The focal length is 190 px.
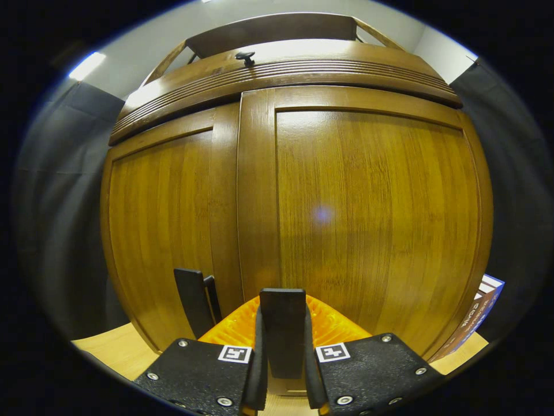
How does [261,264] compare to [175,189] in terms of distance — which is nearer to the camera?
[261,264]

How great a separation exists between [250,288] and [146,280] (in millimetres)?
158

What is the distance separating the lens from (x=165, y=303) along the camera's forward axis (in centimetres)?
17.3

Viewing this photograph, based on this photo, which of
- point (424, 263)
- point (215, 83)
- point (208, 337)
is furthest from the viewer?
point (215, 83)

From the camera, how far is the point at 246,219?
14.8 centimetres

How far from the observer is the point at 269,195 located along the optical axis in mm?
145

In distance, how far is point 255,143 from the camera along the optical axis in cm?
15.0

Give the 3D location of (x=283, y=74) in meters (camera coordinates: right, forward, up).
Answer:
(0.007, 0.156, 0.170)

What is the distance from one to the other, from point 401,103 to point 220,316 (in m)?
0.296

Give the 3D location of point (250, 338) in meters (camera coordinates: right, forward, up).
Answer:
(-0.014, 0.074, -0.079)

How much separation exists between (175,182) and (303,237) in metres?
0.146

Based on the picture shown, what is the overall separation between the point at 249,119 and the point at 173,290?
0.223 m

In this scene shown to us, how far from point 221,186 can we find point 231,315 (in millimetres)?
118

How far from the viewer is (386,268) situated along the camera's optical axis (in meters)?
0.128

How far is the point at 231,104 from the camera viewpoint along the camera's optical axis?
16.8cm

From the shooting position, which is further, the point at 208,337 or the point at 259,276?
the point at 259,276

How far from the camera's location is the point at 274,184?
5.72 inches

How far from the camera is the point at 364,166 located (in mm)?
136

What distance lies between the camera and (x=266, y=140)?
0.149m

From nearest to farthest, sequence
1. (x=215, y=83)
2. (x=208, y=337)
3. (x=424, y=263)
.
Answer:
1. (x=208, y=337)
2. (x=424, y=263)
3. (x=215, y=83)

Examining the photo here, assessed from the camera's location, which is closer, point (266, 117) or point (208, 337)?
point (208, 337)

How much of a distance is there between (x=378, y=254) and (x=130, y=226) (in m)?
0.287

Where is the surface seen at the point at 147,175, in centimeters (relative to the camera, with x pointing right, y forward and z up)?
(-16.0, 18.5, 4.6)
